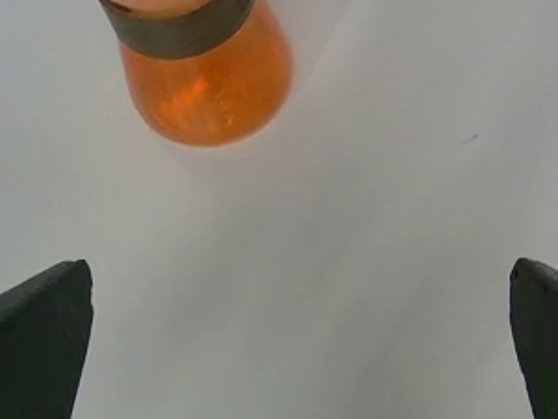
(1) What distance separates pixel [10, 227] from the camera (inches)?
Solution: 15.0
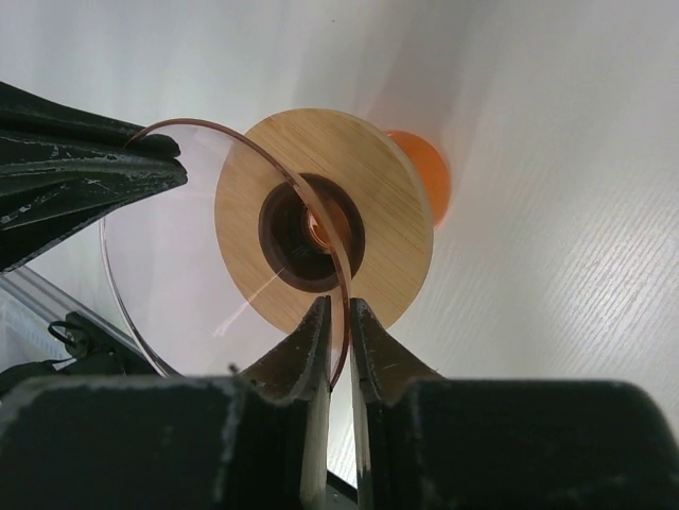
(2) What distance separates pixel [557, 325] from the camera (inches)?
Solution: 11.8
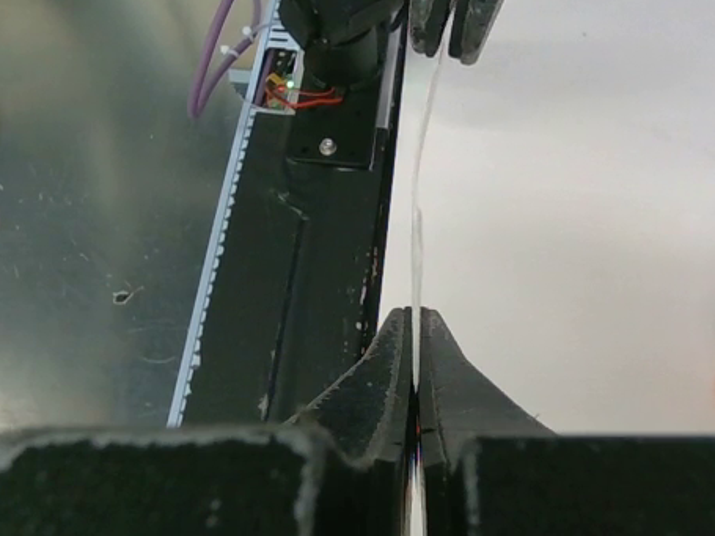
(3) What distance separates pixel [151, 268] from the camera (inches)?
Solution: 19.6
